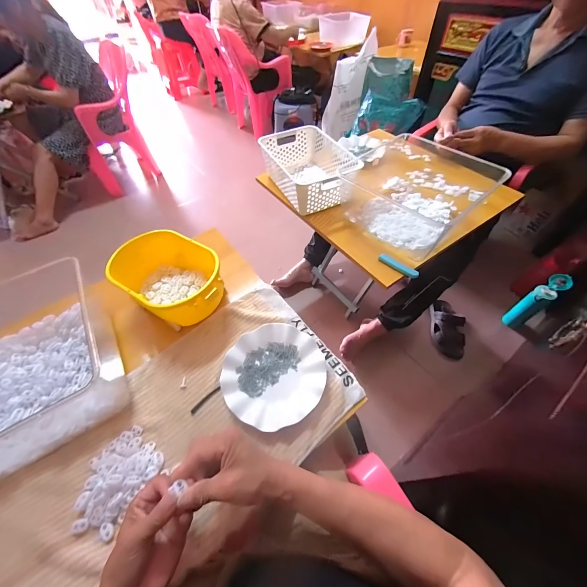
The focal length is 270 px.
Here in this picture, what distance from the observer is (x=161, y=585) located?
11.57 inches

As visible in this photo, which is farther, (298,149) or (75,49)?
(75,49)

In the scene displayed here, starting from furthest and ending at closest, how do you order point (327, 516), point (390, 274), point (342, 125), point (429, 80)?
1. point (342, 125)
2. point (429, 80)
3. point (390, 274)
4. point (327, 516)

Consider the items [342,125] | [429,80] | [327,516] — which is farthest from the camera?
[342,125]

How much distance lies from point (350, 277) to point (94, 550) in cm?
109.3

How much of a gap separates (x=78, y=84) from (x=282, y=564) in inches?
87.83

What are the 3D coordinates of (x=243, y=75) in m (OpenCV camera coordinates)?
(-0.370, -1.629, 1.976)

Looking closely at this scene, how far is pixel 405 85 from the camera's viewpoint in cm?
142.6

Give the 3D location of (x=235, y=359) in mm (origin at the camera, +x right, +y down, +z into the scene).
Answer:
(-108, 123, 498)

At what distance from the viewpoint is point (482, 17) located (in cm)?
107.7

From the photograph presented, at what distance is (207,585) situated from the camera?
380mm

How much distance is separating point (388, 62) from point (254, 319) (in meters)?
1.678

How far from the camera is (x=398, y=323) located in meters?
0.992

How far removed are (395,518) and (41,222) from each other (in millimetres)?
2189

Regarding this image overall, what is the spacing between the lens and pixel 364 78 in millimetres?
1442

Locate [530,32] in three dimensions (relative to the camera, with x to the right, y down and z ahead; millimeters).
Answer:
(759, -835, 848)

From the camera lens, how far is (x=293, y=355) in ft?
1.670

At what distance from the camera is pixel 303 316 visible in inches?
47.37

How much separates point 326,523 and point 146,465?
0.275 m

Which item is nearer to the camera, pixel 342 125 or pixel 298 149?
pixel 298 149

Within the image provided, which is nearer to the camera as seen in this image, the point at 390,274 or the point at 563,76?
the point at 390,274

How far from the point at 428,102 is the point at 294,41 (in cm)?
134.4

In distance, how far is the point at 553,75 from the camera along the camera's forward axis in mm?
850
